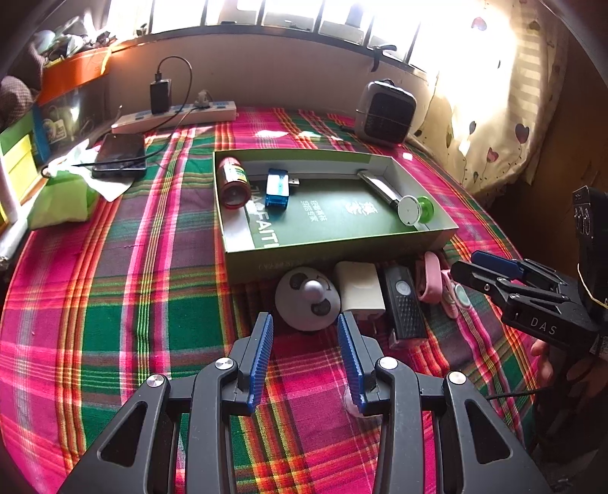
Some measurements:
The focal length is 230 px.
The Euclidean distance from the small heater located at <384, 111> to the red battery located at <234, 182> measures 357 millimetres.
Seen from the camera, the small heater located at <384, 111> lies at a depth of 369 millimetres.
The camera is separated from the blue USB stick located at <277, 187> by 219 millimetres.
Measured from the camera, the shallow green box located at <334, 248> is 164 millimetres away.
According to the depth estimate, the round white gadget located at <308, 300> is 145 millimetres from the camera.
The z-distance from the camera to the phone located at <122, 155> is 216 millimetres.
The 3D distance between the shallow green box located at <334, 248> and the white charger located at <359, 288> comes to 33 millimetres.
